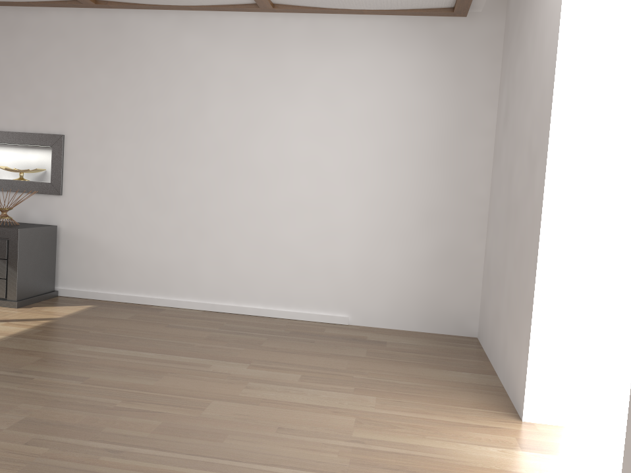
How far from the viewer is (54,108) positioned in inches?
193

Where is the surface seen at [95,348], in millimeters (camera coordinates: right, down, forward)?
(-1334, 681, 3538)

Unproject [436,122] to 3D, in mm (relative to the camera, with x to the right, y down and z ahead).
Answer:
(923, -871, 4456)

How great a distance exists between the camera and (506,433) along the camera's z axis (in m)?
2.67

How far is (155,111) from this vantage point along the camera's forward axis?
477 centimetres

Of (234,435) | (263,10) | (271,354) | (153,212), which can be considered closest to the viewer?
(234,435)

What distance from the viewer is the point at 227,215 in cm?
474

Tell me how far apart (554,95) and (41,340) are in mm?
3241

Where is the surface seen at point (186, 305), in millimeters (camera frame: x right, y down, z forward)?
(-1063, 571, 4824)

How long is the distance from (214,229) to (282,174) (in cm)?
72

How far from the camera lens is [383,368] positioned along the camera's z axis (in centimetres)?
356

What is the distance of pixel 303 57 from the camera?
15.0 ft

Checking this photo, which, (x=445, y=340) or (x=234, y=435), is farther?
(x=445, y=340)

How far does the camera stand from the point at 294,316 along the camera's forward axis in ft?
15.4

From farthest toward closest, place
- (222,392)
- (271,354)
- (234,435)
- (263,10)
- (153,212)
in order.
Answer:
(153,212) > (263,10) > (271,354) > (222,392) > (234,435)

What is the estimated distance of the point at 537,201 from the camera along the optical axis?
2881 millimetres

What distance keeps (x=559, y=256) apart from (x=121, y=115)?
142 inches

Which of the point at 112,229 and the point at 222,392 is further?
the point at 112,229

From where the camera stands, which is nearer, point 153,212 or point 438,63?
point 438,63

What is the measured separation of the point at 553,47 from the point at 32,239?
393 cm

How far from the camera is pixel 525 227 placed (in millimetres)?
3107

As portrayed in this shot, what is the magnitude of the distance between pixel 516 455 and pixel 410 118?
8.96 feet

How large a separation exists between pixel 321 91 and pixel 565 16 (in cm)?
218
